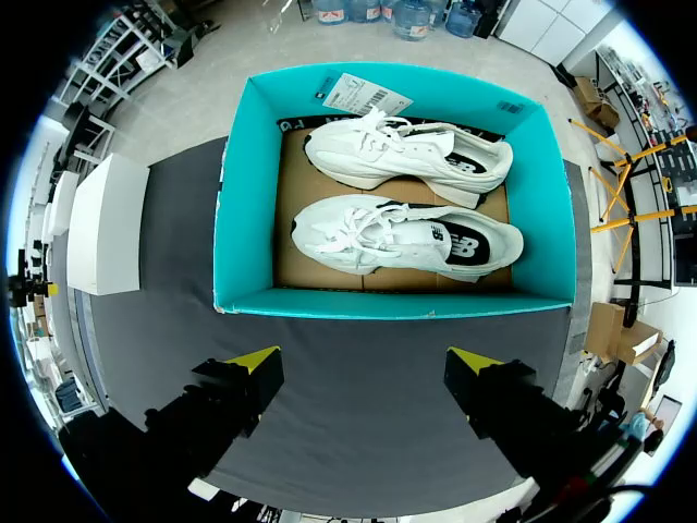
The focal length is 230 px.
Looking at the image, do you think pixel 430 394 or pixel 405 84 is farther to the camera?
pixel 430 394

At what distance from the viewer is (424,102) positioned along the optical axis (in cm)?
25.4

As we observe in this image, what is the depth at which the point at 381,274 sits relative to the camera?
33.5 centimetres

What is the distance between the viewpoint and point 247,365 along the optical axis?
0.267 ft

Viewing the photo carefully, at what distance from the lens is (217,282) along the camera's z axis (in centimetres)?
18.7

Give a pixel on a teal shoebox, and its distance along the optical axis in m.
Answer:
(252, 163), 0.242 m

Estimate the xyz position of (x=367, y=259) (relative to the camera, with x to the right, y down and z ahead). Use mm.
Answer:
(3, -10, 266)

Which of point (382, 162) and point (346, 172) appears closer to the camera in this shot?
point (382, 162)

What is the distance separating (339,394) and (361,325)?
133mm

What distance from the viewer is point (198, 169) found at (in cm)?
34.0

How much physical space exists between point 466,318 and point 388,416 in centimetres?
22.1

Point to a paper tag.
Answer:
[358,94]

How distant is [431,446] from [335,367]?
0.271 meters

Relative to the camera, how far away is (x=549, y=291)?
9.19 inches

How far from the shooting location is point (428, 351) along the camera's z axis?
0.344 m

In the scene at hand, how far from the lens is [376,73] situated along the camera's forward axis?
0.665 ft

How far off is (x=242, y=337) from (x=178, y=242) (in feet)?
0.767

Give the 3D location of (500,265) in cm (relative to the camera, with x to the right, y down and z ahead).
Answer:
(16.0, -0.3, 23.7)

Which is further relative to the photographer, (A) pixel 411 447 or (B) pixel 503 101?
(A) pixel 411 447
